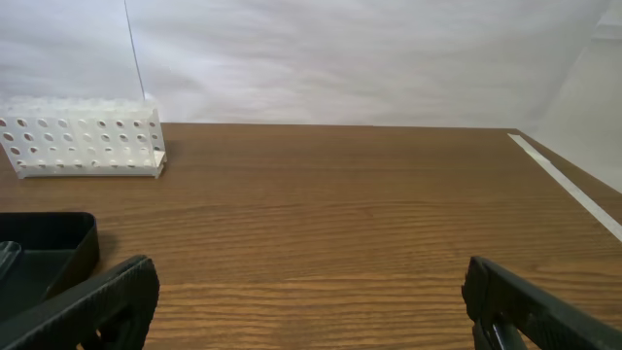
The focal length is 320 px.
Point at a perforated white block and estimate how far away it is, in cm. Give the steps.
Location: (70, 136)
Opposite edges: (83, 99), (83, 175)
Apparent size = 175 − 99 = 76 px
Physical size ≈ 10.1 cm
Distance = focal length × physical size ÷ apparent size = 320 × 10.1 ÷ 76 = 42.5 cm
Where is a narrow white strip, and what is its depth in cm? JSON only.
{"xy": [584, 199], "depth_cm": 46.4}
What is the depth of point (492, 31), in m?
0.58
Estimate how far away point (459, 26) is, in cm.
56.5
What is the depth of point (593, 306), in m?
0.30
